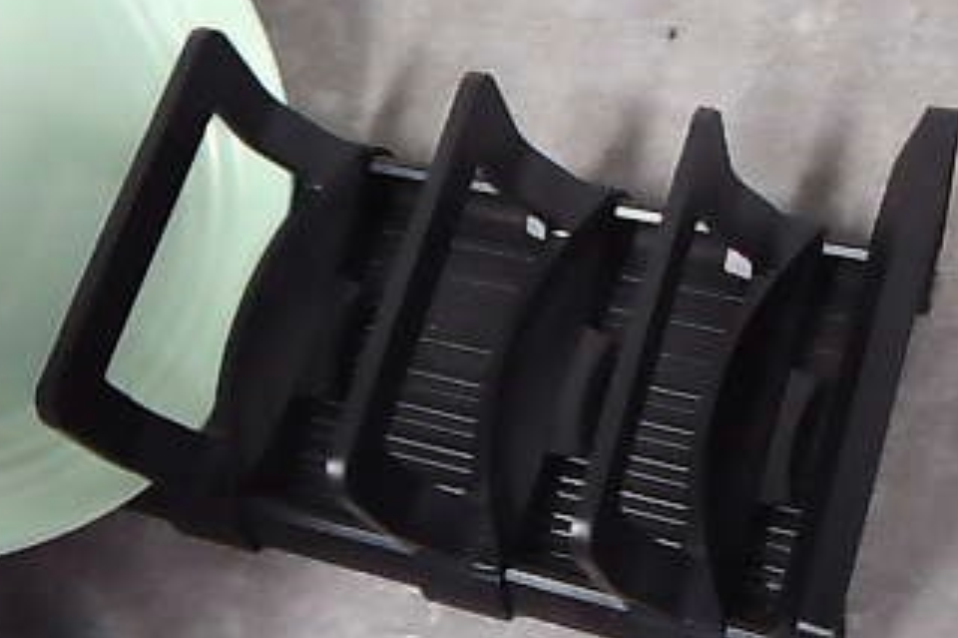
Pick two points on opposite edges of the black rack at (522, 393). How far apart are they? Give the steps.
Real size ~ 17.8 cm
Edge pixels: (105, 222), (889, 408)
Size in pixels = sqrt((889 - 105)**2 + (408 - 222)**2) = 806 px
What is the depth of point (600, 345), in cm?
35.1
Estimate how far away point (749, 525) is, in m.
0.33
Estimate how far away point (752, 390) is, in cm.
32.9
